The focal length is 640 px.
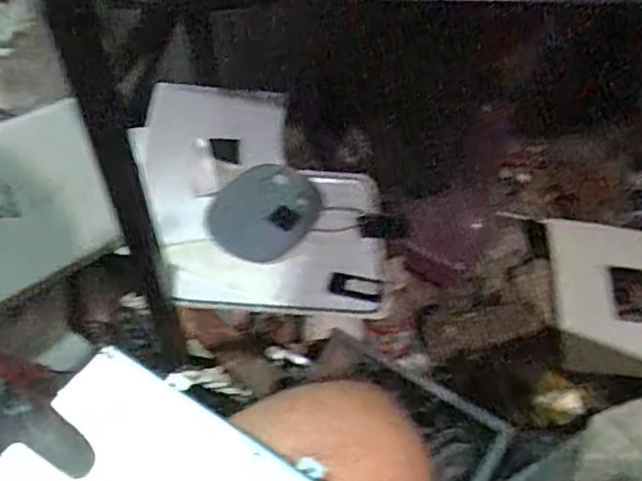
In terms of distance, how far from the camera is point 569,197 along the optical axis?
1.24m

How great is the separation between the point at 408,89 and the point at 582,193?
422mm

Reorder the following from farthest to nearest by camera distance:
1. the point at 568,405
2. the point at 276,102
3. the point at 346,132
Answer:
the point at 346,132 → the point at 276,102 → the point at 568,405

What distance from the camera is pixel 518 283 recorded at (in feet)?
3.37

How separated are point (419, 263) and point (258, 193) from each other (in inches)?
10.91

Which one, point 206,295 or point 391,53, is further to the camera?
point 391,53

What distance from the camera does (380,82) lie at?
105.8 centimetres

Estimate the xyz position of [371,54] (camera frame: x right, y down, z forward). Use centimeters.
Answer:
(7.8, -28.8, 99.3)

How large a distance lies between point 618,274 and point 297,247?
51.0 centimetres

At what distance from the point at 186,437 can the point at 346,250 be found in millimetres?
575

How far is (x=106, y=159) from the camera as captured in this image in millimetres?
1002

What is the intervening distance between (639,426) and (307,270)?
1.564 feet

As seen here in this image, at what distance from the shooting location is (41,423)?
354mm

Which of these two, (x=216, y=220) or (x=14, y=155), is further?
(x=216, y=220)

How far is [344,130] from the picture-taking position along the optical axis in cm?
116.5

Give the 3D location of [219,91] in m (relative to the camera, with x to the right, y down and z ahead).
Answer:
(-0.147, -0.217, 0.925)

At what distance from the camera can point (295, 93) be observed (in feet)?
3.29

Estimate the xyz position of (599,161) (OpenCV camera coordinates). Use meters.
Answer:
(0.523, -0.149, 1.227)

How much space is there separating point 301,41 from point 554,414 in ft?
2.00

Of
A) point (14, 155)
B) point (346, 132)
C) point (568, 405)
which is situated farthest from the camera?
point (346, 132)

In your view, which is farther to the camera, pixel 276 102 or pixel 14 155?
pixel 276 102

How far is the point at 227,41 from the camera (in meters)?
0.80

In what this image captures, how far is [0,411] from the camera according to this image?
1.165 ft
